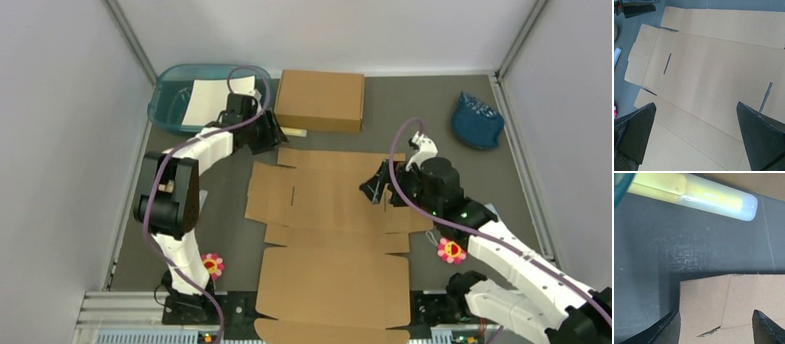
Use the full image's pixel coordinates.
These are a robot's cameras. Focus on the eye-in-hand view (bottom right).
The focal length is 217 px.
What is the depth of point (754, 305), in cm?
24.0
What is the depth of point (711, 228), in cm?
19.2
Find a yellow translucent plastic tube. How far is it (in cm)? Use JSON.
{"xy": [692, 197], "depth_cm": 16.3}
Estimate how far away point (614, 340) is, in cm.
17.4
